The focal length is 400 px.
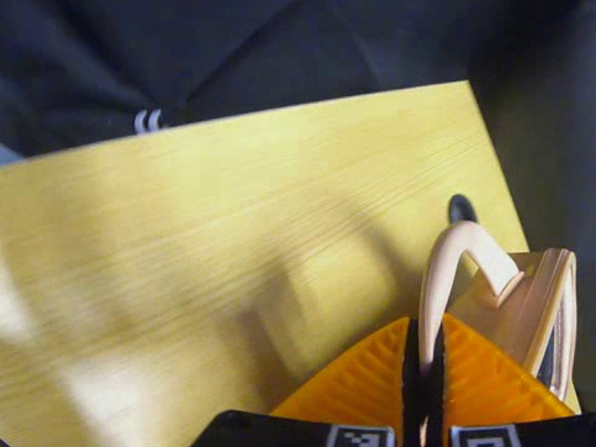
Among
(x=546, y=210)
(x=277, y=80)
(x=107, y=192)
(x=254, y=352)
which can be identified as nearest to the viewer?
(x=107, y=192)

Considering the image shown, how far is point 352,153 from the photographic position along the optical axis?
24.3 centimetres

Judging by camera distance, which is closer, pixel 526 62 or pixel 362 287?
pixel 362 287

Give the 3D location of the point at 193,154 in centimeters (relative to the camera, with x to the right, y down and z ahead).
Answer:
(-4.9, -3.2, 17.3)

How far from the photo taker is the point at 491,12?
331 mm

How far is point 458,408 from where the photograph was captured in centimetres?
8.2

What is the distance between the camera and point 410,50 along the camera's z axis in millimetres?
427

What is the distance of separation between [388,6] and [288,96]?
22.2cm

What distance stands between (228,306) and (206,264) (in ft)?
0.076

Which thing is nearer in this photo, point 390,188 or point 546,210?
point 390,188

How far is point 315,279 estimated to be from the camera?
210 mm

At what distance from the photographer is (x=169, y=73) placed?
54.9 cm

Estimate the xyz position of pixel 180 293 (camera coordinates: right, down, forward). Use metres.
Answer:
(-0.052, 0.035, 0.162)

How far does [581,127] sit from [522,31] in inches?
5.47

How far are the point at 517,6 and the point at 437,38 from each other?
11.0 centimetres

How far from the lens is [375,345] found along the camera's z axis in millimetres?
122

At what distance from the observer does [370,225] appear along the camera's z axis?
0.804 ft

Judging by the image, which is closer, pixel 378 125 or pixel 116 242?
pixel 116 242

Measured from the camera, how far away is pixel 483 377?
0.094 metres

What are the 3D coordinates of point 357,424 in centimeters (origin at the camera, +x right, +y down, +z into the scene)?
(0.9, 5.4, 8.1)

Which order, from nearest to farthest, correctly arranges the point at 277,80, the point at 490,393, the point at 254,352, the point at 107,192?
1. the point at 490,393
2. the point at 107,192
3. the point at 254,352
4. the point at 277,80

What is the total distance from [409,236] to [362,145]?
8.1 centimetres

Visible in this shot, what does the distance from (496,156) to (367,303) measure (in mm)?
295
